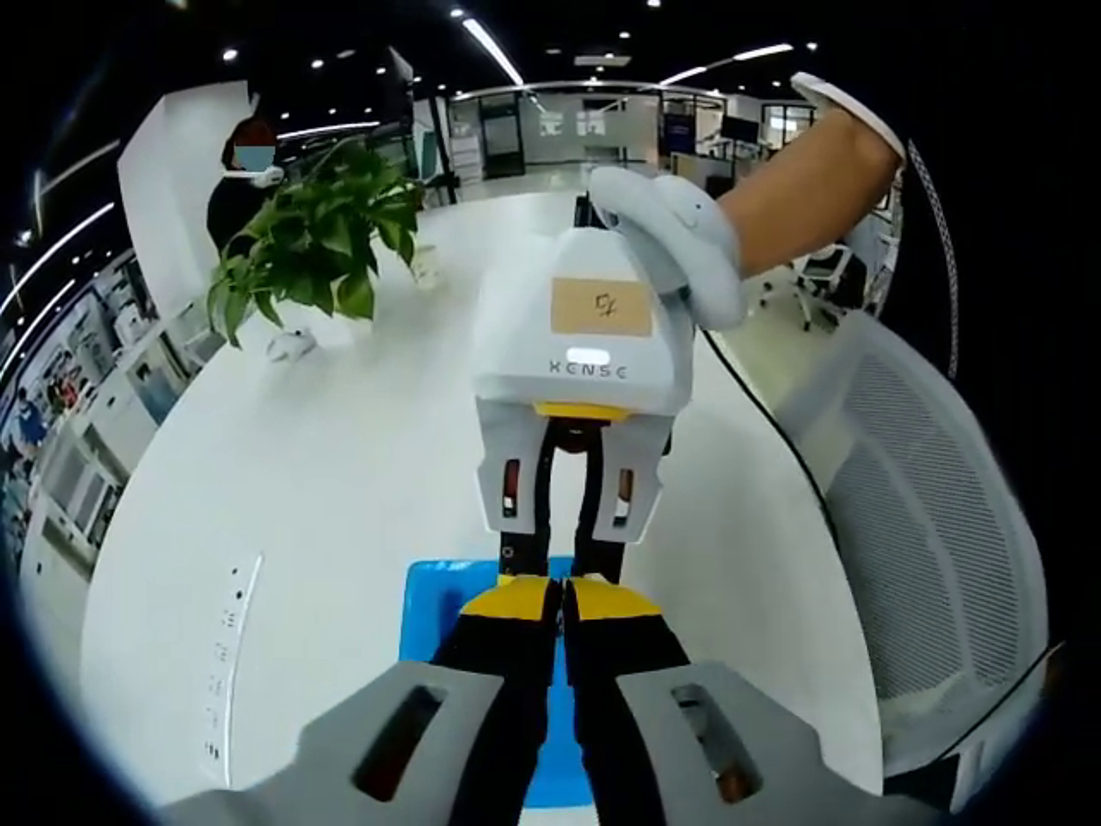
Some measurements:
If you scanned the image starting at its right edge, which would you reach last, the tan sticker at (606, 308) or the potted green plant at (303, 250)? The potted green plant
If this photo were printed across a two-page spread, which page would the potted green plant at (303, 250) be on, left or right? Left
